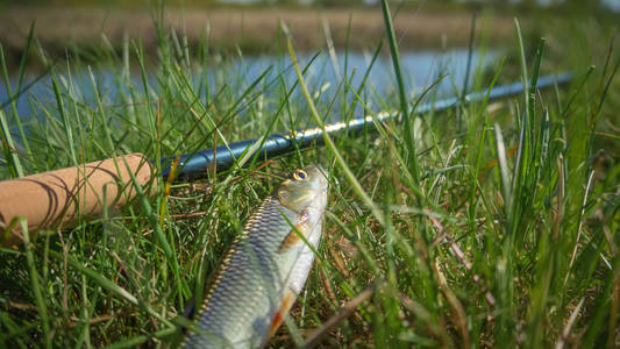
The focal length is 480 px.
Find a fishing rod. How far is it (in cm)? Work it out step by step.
Pixel: (315, 135)
Edges: (162, 170), (570, 76)
Size in the image = √((570 − 162)² + (170 − 76)²) = 419 px
Real size ≈ 35.0 cm
Distance from the camera = focal length × real size ÷ size in the image = 480 × 35.0 ÷ 419 = 40.1 cm
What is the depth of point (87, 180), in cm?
31.3
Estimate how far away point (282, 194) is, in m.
0.348
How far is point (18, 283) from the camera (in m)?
0.325
